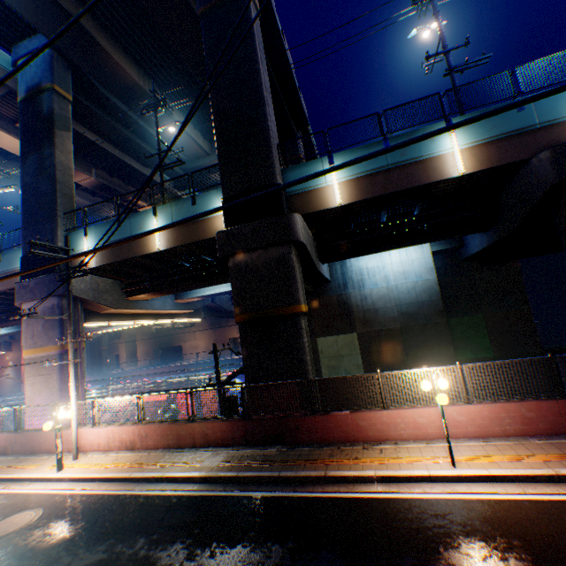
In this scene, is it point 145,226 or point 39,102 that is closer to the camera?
point 145,226

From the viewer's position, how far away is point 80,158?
29.9 metres

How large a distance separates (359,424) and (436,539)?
4.19 metres

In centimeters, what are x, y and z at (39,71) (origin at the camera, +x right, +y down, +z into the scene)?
(-1618, -1407, 1880)

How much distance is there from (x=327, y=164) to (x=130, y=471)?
1485cm

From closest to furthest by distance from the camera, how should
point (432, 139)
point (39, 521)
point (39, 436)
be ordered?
point (39, 521), point (432, 139), point (39, 436)

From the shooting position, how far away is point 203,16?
50.8 ft

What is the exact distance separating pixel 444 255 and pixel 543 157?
11.7 m

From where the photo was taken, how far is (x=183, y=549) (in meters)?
6.27

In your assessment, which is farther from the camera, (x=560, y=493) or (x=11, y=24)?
(x=11, y=24)

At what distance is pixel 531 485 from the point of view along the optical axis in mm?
6613

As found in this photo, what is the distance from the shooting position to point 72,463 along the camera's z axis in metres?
11.6

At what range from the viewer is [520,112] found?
11336 millimetres

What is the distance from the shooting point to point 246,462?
30.9ft

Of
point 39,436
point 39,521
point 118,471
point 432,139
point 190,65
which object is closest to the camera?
point 39,521

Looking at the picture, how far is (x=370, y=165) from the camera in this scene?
12.8 m

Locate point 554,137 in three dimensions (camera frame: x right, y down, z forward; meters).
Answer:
(10.51, -5.64, 10.97)

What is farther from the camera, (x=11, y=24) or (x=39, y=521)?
(x=11, y=24)

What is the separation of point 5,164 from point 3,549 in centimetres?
3420

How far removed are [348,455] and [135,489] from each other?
6974mm

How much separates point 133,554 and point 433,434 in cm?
871

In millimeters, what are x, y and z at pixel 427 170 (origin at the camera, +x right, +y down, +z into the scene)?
(6199, -4834, 12133)

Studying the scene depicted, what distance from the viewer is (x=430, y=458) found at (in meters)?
8.04
